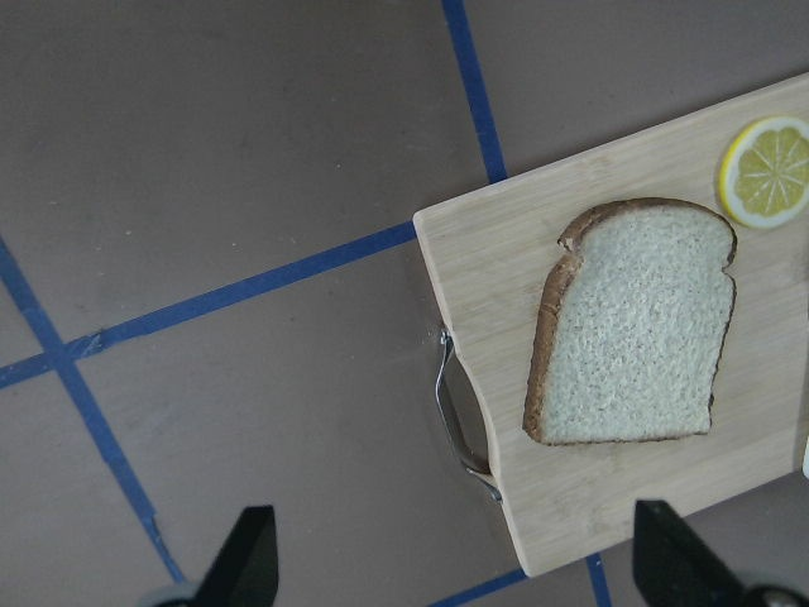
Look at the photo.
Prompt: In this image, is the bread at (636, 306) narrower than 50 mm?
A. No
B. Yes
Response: A

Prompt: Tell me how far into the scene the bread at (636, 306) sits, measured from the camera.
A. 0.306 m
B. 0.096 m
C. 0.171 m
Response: A

